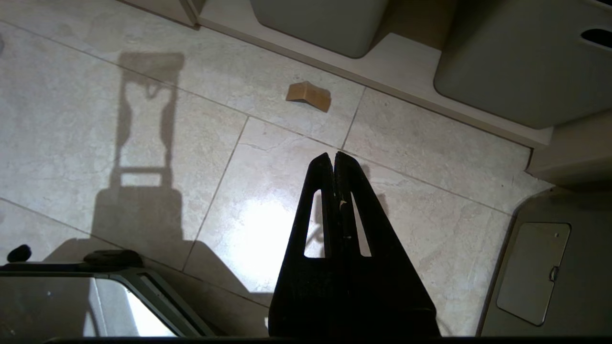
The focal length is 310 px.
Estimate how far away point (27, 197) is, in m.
0.595
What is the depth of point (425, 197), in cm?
60.5
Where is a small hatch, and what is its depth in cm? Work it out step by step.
Position in the image: (533, 272)
Edges: (518, 316), (545, 222)
Size in the image = sqrt((545 - 518)^2 + (316 - 222)^2) = 98 px
Actual size ≈ 16.0 cm
Depth = focal length * actual size / size in the image = 310 * 16.0 / 98 = 50.6 cm
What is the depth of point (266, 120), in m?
0.622
